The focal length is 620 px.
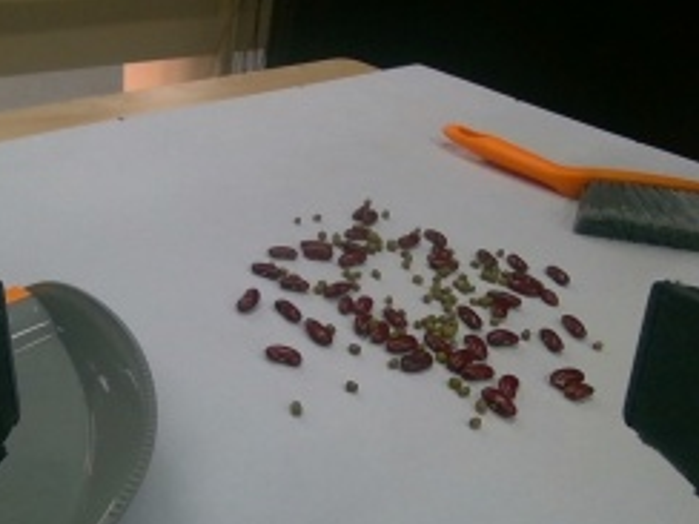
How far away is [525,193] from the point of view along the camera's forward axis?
0.47 meters

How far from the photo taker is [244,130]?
0.48 meters

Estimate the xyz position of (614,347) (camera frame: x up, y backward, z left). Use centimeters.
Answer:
(-4.3, -32.4, -12.7)

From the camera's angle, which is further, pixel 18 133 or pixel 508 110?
pixel 508 110

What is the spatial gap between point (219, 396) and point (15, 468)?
78mm

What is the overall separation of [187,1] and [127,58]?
229mm

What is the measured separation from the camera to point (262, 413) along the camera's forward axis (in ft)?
0.77

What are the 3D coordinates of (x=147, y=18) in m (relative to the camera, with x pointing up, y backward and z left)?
(0.654, -1.633, 0.543)

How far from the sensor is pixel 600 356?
316mm

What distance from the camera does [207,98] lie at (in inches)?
22.79

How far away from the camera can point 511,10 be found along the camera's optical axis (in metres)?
1.08

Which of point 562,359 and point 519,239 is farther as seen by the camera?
point 519,239

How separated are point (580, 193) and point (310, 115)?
0.22 meters

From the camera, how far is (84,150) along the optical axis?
1.318ft

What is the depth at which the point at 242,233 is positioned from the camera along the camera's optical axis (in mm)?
349

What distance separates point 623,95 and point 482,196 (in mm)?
628

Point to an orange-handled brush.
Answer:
[654,207]
